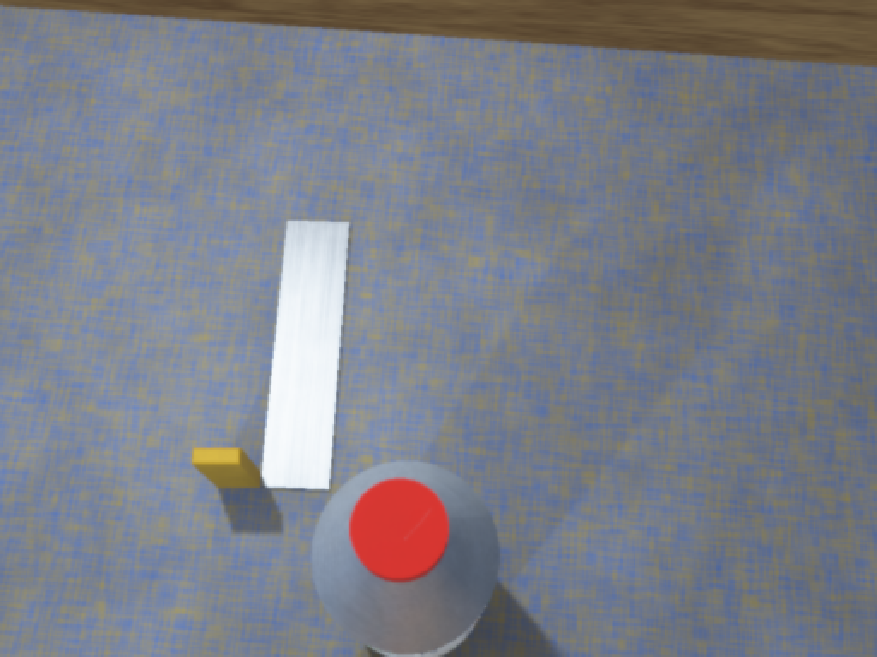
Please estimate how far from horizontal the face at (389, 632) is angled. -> 64 deg
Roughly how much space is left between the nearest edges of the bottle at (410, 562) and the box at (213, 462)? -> 6.1 centimeters
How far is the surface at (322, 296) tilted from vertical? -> 90 deg
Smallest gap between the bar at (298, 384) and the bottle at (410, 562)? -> 3.3 centimeters
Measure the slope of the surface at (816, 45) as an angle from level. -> 90 deg
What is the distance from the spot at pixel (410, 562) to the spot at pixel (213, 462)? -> 19.4 centimeters
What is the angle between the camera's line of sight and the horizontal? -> 71 deg
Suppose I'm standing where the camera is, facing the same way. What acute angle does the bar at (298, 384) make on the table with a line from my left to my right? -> 88 deg
